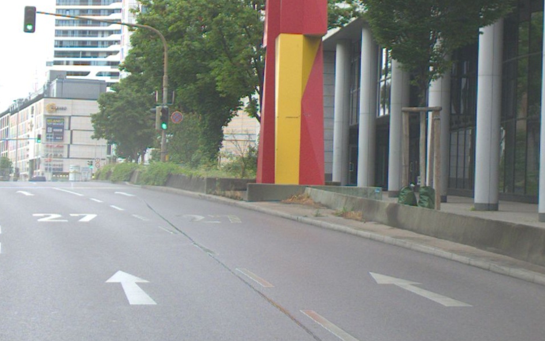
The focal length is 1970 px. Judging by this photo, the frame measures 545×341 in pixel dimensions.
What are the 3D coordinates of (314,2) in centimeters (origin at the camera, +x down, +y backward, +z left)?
(-426, -5039, -107)

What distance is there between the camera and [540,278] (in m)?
22.5

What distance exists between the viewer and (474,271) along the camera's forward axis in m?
24.2

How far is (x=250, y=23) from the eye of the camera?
6387 cm

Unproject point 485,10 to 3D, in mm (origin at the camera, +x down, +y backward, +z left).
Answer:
(-3070, -38427, -4116)

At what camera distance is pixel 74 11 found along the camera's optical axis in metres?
71.7

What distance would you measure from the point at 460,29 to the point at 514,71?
58.1ft

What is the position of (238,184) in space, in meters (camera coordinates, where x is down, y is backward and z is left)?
(0.40, -56.02, 0.96)

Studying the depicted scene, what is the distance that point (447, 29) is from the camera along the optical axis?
37088 mm

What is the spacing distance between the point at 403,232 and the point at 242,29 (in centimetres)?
4658

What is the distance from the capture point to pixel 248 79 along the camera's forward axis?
66845 mm

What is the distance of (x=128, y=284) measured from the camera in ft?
69.2

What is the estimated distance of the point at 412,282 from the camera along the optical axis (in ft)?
72.1

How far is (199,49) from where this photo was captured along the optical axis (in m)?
78.0
